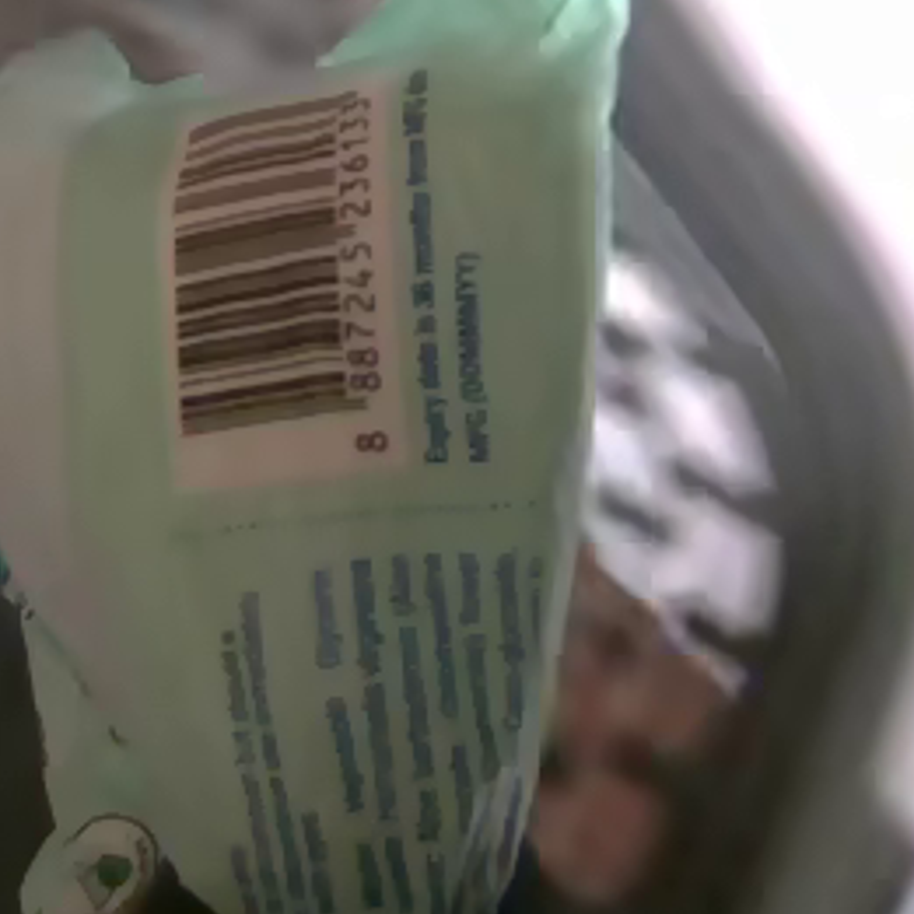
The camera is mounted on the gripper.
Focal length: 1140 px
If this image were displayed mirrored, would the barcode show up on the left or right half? Right
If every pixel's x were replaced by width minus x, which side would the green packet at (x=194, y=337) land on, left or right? Right
